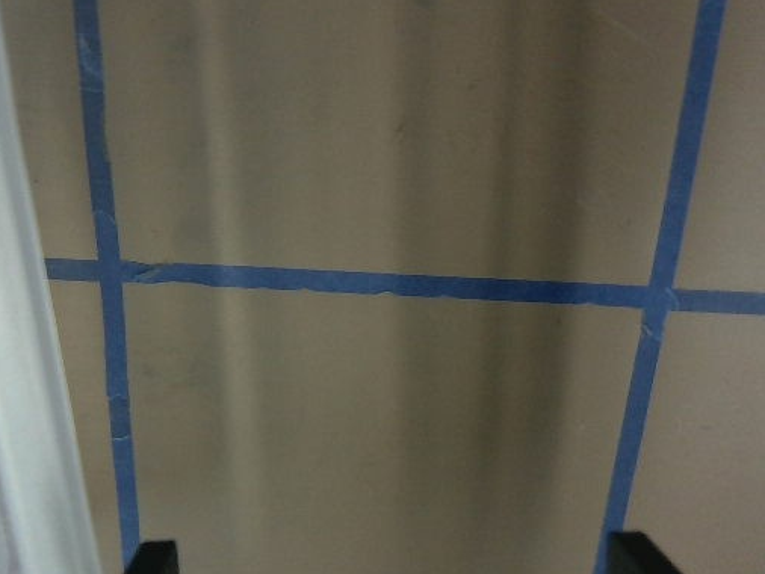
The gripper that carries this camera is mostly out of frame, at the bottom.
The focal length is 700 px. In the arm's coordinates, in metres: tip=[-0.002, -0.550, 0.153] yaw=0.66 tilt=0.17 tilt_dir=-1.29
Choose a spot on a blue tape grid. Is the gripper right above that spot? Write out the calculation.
Blue tape grid: pixel (378, 283)
Spot straight below the gripper: (385, 333)
Offset right in the picture: about -0.003 m
Offset up in the picture: about 0.022 m
Picture right, in the arm's axes = (cos(yaw), sin(yaw)) = (cos(0.66), sin(0.66)) = (0.790, 0.613)
Picture up, in the arm's axes = (-sin(yaw), cos(yaw)) = (-0.613, 0.790)
Move = offset right * picture right + offset up * picture up = -0.003 * (0.790, 0.613) + 0.022 * (-0.613, 0.790) = (-0.016, 0.016) m
Target = tip + move = (-0.002, -0.550) + (-0.016, 0.016) = (-0.018, -0.534) m
Length of the move = sqrt((-0.016)^2 + 0.016^2) = 0.023 m
Lined up (within 0.02 m)? 0.023 >= 0.02, so no
